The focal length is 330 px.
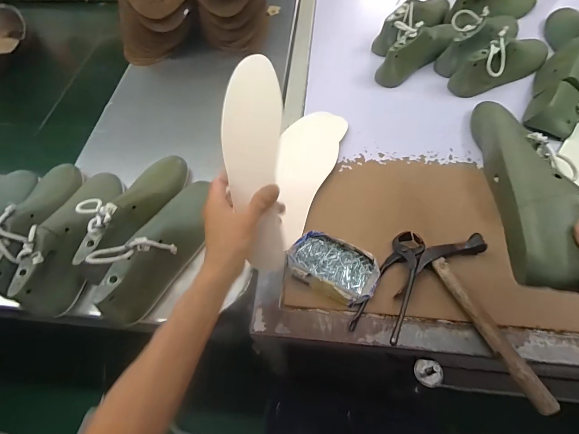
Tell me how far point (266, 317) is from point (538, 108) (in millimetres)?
622

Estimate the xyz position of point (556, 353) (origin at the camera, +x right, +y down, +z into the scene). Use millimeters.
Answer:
(339, 174, 421)

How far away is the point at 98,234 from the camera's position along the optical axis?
0.455 metres

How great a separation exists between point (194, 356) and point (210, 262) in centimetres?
10.0

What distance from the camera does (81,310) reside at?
484 millimetres

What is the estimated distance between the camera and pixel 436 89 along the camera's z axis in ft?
2.301

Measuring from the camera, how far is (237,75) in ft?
1.252

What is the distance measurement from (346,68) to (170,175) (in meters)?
0.478

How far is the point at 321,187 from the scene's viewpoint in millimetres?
557

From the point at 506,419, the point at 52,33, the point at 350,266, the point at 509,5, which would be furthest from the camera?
the point at 52,33

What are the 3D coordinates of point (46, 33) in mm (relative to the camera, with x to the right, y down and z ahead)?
(-832, -629, 1103)

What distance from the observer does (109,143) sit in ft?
2.072

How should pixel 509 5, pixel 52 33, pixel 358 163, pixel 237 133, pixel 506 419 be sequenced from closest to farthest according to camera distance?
pixel 237 133
pixel 358 163
pixel 506 419
pixel 509 5
pixel 52 33

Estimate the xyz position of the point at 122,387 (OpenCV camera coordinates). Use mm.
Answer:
(-162, 165, 313)

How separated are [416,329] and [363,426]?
0.971 ft

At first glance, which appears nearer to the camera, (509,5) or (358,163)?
(358,163)

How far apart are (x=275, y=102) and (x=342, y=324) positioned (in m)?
0.306

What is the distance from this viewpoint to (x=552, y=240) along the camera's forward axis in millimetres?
341

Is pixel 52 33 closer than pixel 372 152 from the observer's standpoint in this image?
No

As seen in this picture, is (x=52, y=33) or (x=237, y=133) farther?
(x=52, y=33)

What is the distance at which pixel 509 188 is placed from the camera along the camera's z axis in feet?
1.220

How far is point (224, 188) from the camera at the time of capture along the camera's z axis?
1.296 ft

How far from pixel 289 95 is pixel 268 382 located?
60.3cm
